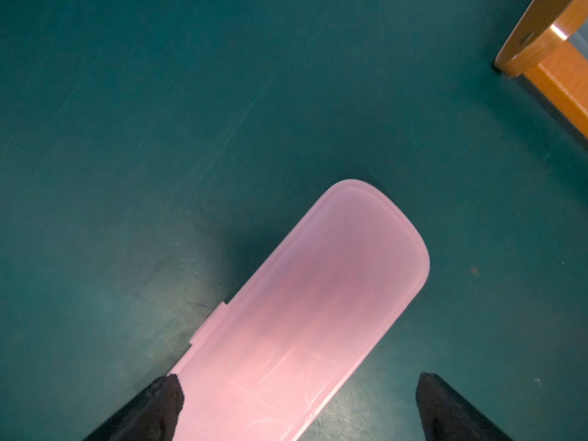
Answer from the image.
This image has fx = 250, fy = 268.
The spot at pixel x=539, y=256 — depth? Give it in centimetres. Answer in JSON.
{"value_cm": 15.5}
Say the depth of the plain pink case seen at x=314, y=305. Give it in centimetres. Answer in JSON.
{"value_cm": 13.8}
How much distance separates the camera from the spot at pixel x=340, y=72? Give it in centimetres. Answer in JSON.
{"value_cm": 14.4}
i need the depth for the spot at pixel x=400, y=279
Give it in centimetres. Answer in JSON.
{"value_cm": 14.3}
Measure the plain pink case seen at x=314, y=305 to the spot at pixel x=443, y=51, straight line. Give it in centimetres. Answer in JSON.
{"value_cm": 15.7}
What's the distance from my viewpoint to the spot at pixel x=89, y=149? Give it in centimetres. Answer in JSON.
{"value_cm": 13.3}
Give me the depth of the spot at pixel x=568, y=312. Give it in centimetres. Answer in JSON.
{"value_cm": 15.7}
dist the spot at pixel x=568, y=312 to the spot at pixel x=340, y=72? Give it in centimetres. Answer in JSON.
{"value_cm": 20.7}
